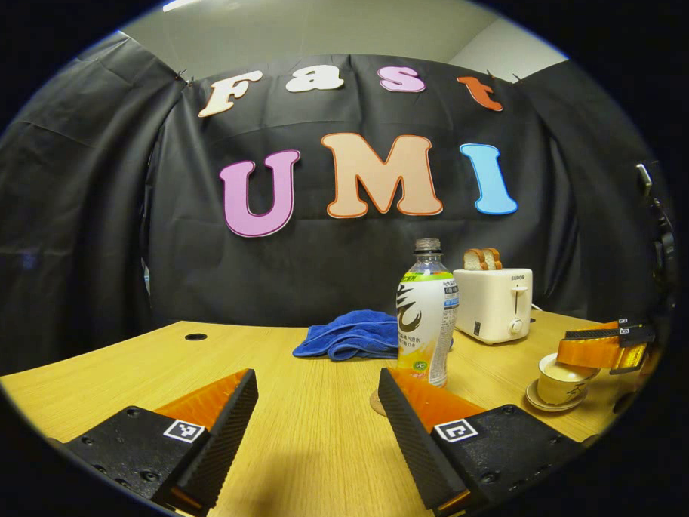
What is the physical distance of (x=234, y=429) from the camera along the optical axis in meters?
0.077

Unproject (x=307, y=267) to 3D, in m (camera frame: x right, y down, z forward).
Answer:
(-0.113, 0.031, 0.734)

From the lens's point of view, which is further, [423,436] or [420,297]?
[420,297]

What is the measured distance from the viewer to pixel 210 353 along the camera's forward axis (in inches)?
15.81

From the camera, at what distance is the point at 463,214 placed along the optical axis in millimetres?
728

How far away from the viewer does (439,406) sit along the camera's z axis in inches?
3.50

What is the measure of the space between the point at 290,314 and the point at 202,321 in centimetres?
30.7

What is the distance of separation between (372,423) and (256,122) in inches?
40.60

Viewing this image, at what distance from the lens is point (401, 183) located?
0.719 metres

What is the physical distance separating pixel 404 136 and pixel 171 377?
95.4 centimetres

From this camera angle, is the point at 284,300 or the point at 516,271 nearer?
the point at 516,271

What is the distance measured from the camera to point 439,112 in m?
0.731

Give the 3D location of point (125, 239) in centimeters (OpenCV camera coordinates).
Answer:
(-71.5, -8.2, 55.2)

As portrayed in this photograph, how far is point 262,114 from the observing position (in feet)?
2.464

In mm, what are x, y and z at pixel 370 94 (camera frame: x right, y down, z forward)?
(121, -727, 739)

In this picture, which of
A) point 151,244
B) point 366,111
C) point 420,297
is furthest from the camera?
point 366,111

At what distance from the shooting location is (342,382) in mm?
314

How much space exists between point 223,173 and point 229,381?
0.872 m

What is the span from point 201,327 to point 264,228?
0.406 meters

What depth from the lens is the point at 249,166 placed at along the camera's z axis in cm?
75.3

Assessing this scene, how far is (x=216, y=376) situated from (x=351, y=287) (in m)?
0.496

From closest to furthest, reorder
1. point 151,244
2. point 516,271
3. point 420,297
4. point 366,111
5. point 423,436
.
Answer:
point 423,436 → point 420,297 → point 516,271 → point 151,244 → point 366,111

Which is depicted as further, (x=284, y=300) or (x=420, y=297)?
(x=284, y=300)
